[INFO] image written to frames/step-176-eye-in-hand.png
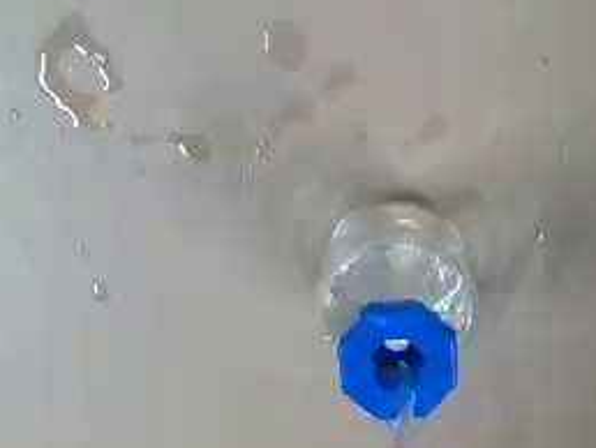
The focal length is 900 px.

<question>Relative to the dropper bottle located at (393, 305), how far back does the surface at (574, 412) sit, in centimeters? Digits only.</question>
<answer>10.8</answer>
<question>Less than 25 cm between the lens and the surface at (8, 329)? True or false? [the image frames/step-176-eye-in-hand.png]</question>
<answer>false</answer>
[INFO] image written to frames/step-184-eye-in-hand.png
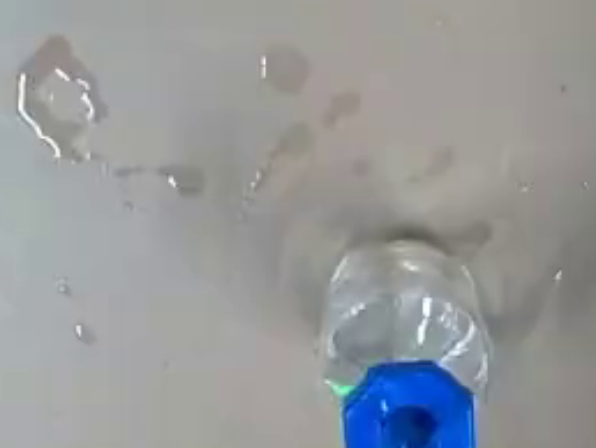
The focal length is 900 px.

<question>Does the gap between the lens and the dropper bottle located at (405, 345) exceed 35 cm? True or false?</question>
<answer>false</answer>
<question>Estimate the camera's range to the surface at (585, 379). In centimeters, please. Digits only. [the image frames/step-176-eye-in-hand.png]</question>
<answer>36.4</answer>
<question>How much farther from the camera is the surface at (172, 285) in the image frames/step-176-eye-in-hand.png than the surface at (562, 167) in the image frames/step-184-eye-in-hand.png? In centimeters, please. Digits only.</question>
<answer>5.6</answer>
